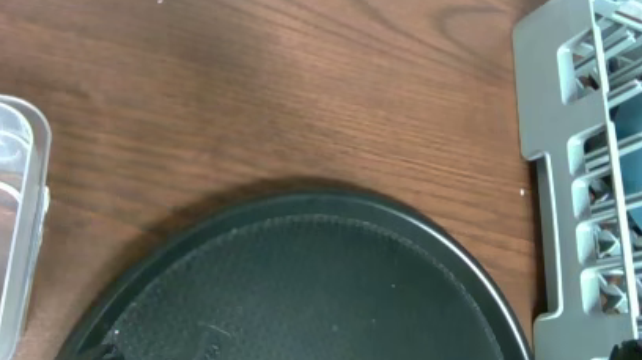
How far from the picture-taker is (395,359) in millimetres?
381

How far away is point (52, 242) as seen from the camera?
333mm

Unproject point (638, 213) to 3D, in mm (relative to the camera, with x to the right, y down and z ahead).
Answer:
(296, 31, 448)

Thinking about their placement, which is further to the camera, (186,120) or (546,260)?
(546,260)

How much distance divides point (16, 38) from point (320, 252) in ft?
0.83

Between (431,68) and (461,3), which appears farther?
(461,3)

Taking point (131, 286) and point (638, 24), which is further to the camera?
point (638, 24)

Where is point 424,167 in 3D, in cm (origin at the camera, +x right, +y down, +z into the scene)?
(9.2, -1.1, 44.8)

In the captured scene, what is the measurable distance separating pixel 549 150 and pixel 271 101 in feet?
0.84

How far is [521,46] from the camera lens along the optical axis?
52.1 cm

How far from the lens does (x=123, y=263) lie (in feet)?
1.12

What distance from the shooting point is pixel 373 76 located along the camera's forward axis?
0.46 m

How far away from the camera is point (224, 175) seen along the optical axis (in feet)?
1.25

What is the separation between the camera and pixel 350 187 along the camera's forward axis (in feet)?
1.36

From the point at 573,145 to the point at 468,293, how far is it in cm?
16.2

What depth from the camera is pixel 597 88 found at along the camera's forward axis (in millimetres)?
450

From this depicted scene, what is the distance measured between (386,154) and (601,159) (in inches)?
7.12

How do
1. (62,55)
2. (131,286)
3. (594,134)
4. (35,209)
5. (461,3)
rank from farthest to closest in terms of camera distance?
(461,3)
(594,134)
(62,55)
(131,286)
(35,209)

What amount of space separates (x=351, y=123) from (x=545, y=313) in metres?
0.24

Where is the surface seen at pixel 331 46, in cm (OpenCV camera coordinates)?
(1.0, -11.7, 45.1)

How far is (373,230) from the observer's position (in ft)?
1.33

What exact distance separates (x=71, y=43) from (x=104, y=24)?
0.03 m

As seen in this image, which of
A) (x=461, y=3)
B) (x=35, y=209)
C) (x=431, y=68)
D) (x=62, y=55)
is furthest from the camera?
(x=461, y=3)
